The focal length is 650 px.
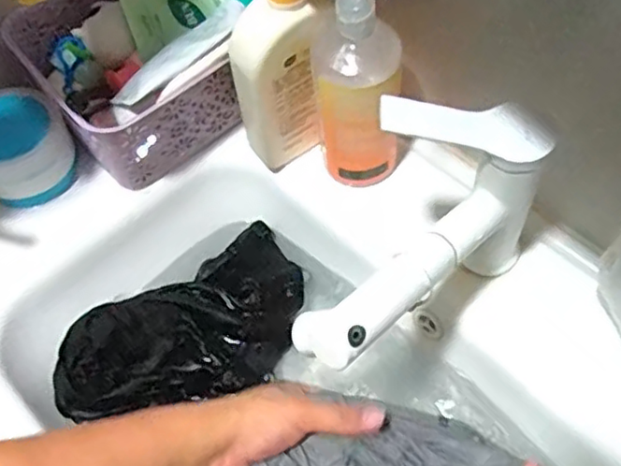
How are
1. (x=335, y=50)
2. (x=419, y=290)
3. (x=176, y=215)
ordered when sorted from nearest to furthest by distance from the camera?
(x=419, y=290)
(x=335, y=50)
(x=176, y=215)

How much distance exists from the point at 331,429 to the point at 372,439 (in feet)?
0.12

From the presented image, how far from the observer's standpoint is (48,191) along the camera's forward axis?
57.6cm

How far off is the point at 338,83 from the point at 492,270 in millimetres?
198

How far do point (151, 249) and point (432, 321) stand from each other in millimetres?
267

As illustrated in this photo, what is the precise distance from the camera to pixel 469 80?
1.678 ft

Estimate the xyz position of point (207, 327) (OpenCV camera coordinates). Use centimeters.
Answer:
(-9.2, 8.4, 58.2)

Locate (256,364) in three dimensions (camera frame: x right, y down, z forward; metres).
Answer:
(-0.047, 0.116, 0.574)

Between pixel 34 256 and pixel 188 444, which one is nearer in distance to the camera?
pixel 188 444

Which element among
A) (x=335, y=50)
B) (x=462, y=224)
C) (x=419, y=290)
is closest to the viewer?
(x=419, y=290)

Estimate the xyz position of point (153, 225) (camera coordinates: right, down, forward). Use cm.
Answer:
(-14.6, -0.7, 60.9)

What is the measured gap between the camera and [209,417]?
1.301 ft

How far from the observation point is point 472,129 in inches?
15.36

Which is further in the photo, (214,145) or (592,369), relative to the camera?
(214,145)

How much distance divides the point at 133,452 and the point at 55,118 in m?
0.32

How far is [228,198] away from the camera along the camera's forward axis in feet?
2.10

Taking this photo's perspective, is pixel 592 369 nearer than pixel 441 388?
Yes

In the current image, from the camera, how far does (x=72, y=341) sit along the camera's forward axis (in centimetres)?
54.0

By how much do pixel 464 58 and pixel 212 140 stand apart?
24.9 cm

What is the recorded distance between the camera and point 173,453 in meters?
0.38

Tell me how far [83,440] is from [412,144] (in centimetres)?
38.3

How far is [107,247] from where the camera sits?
1.916 feet

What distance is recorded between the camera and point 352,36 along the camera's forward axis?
46.7 cm
